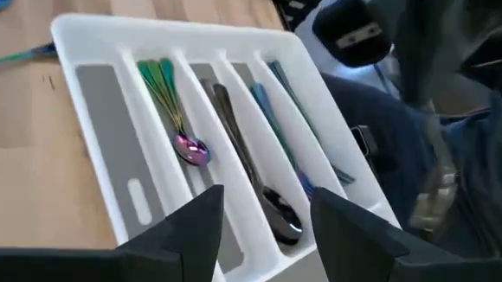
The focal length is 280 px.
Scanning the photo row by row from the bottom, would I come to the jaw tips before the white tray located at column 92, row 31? yes
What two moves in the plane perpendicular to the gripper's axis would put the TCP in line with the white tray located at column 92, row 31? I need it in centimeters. left 14.8, up 7.1
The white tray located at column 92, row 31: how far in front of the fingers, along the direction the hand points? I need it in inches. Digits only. 7.1
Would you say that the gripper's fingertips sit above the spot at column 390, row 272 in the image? yes
